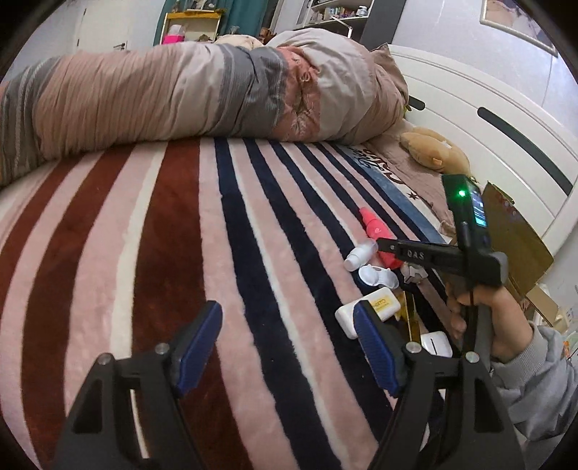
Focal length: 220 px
Which of point x=371, y=116 and point x=102, y=304 is at the greater distance from the camera? -> Point x=371, y=116.
How far into the scene is point x=446, y=364, counting from the camera? -> About 6.5 centimetres.
depth from camera for point x=205, y=169 -> About 35.3 centimetres.
Let me know the depth of point x=298, y=253. -> About 26.5 centimetres.
Work out how far point x=363, y=130 is from the camera's viewpoint. -> About 59.0 centimetres.
Depth of point x=288, y=294 from the viewer? -> About 21.9 centimetres.
